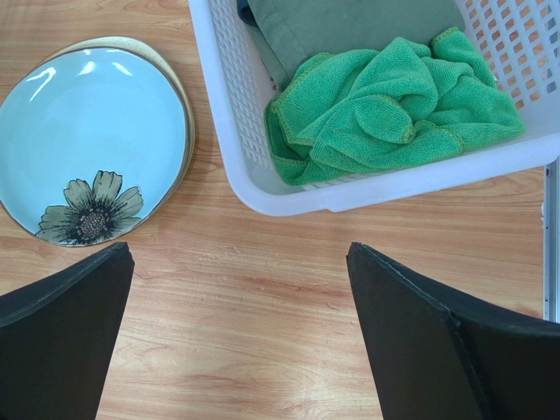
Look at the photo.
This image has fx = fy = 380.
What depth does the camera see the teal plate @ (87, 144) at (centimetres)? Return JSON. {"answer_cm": 35.7}
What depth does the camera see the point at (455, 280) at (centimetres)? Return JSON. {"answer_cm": 34.3}
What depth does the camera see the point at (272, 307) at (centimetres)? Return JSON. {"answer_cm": 34.5}
